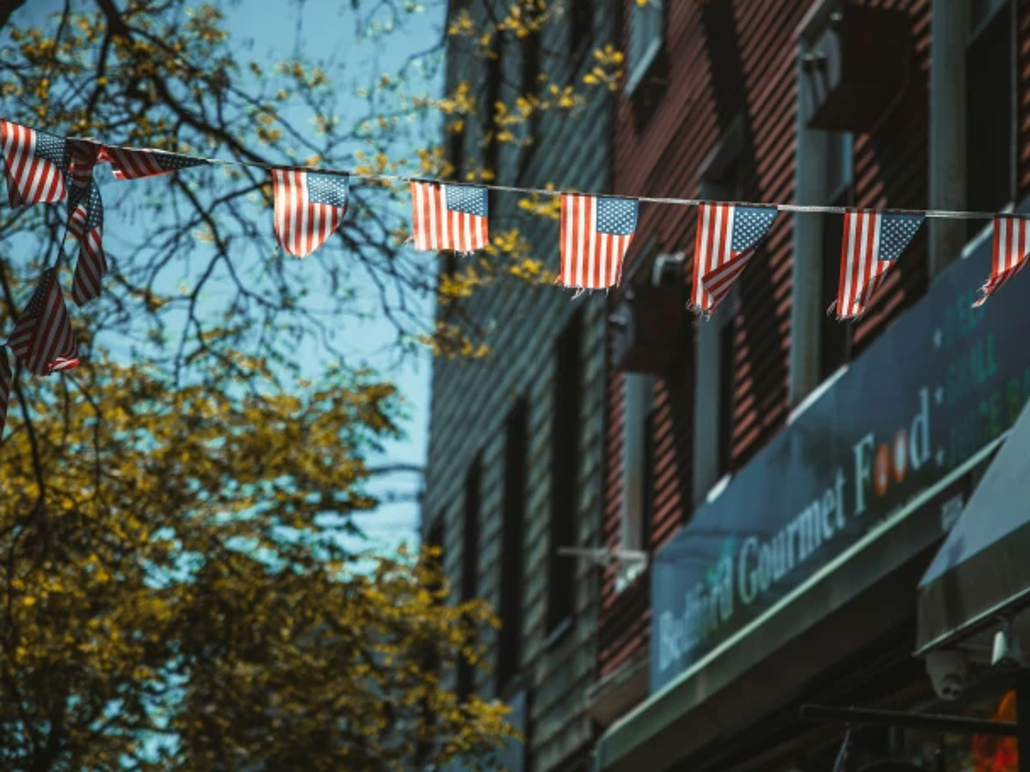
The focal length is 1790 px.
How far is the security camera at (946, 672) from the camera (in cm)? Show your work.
Endpoints: (946, 649), (946, 701)
True size ≈ 19.5 cm
Size in pixels = 701 − 649 = 52 px
Depth = focal length × true size / size in pixels = 1790 × 19.5 / 52 = 671.2 cm
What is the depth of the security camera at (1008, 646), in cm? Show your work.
Endpoints: (1005, 620), (1005, 664)
True size ≈ 15.1 cm
Size in pixels = 664 − 620 = 44 px
Depth = focal length × true size / size in pixels = 1790 × 15.1 / 44 = 614.3 cm
